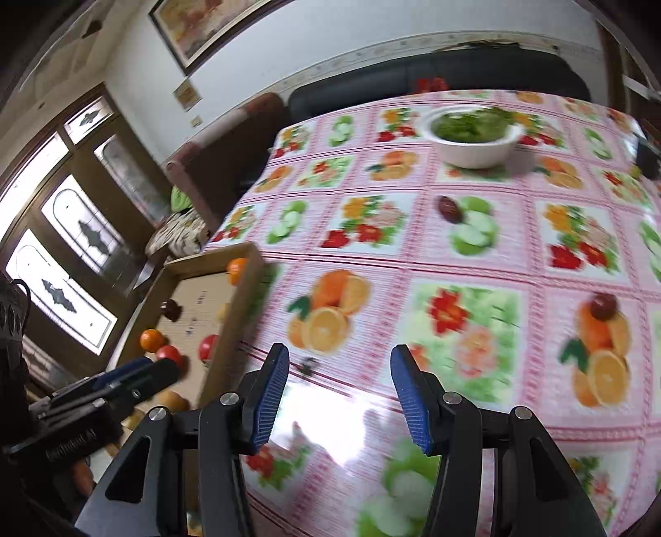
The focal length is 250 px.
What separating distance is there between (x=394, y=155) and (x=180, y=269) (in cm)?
38.2

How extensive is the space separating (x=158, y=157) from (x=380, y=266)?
3553 mm

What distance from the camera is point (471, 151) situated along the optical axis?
233 mm

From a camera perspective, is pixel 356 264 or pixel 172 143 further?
pixel 172 143

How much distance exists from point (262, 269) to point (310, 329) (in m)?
0.114

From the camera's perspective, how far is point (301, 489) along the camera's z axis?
0.450ft

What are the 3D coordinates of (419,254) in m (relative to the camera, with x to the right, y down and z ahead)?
(0.078, -0.029, 0.230)

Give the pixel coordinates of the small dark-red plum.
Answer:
(602, 306)

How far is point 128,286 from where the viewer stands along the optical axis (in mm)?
2261

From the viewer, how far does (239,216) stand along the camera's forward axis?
43.2 cm

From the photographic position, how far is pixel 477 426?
2.36 inches

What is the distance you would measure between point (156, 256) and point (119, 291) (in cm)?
136.7

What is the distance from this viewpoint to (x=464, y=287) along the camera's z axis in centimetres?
19.1

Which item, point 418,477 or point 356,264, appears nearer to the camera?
point 418,477

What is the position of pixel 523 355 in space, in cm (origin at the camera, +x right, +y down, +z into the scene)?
(13.1, 5.0, 13.9)

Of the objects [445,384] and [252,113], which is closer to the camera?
[445,384]

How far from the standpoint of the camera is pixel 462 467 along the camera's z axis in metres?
0.046

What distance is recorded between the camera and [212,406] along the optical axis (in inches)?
2.76
